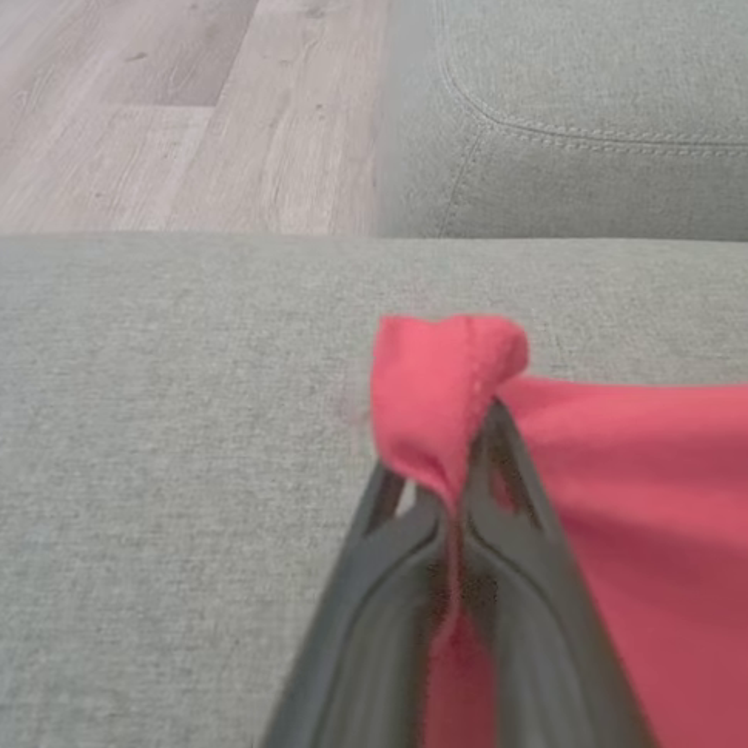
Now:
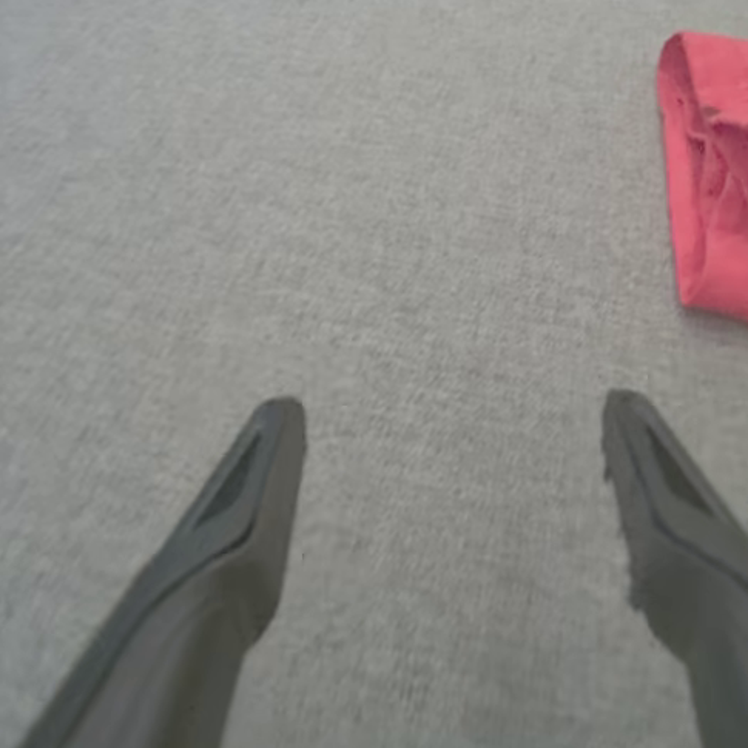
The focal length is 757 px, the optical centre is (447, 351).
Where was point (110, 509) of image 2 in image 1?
out of view
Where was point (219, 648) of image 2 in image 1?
on the gripper
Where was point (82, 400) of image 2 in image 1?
out of view
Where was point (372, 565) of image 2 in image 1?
out of view
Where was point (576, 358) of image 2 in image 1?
out of view
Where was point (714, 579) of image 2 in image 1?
on the gripper
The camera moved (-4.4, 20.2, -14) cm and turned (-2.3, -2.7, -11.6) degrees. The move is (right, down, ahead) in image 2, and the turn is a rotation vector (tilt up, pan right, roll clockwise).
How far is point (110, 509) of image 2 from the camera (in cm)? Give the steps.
In image 1: out of view, so can't triangulate
Depth by eye ≈ 14.0 cm
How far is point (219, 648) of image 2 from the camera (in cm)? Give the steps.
In image 1: it moves with the camera, so can't triangulate
Depth by eye ≈ 7.3 cm
